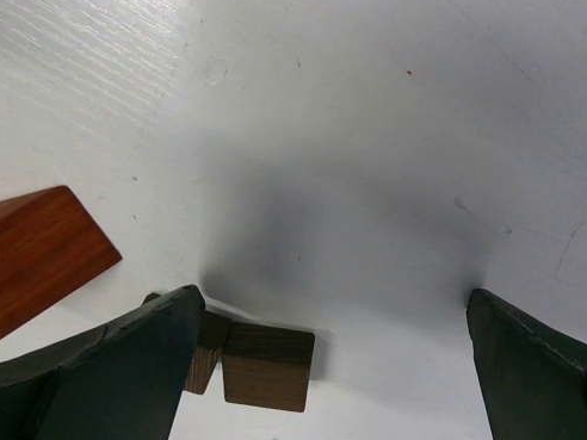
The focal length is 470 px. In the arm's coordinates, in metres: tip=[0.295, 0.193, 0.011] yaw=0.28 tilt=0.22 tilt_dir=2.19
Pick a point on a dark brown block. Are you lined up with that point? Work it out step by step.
Dark brown block: pixel (266, 360)
Where the gripper would land: (333, 291)
Gap right in the picture ≈ -0.022 m
Gap up in the picture ≈ -0.023 m
Picture right, in the arm's axes = (cos(yaw), sin(yaw)) = (cos(0.28), sin(0.28)) = (0.961, 0.276)
Picture up, in the arm's axes = (-sin(yaw), cos(yaw)) = (-0.276, 0.961)
Move = gap right * picture right + gap up * picture up = -0.022 * (0.961, 0.276) + (-0.023) * (-0.276, 0.961) = (-0.015, -0.028) m
New position = tip + move = (0.295, 0.193) + (-0.015, -0.028) = (0.280, 0.165) m
Length of the move = sqrt((-0.015)^2 + (-0.028)^2) = 0.032 m
Lined up (within 0.02 m)? 0.032 >= 0.02, so no
